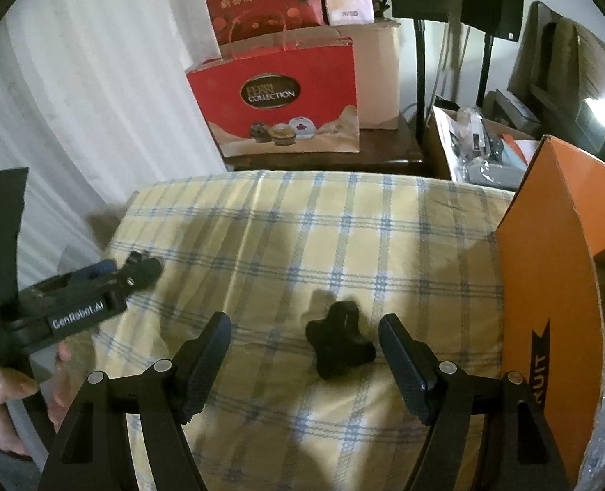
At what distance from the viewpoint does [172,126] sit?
1.084 ft

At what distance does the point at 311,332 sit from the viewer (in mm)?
136

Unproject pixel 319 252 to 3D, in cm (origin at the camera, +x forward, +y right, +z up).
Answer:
(17.4, 1.1, -0.5)

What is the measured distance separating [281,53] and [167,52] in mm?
190

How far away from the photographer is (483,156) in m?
0.365

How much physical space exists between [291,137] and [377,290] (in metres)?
0.429

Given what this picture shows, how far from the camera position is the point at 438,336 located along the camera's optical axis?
0.128 metres

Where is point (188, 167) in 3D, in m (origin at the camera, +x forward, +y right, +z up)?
(0.390, -0.196, 0.134)

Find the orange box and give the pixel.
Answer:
(557, 263)

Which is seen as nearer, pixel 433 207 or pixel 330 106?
pixel 433 207

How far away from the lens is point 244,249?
0.186 metres

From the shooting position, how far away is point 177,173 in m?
0.365

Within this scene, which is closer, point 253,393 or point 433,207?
point 253,393

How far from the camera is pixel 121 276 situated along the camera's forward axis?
141 millimetres

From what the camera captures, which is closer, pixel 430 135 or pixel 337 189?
pixel 337 189

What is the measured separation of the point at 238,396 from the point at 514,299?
178mm

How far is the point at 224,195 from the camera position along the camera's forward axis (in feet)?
0.731

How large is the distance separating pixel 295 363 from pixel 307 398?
0.072 ft

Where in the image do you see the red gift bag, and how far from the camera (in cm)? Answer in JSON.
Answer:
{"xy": [277, 99], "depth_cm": 41.9}
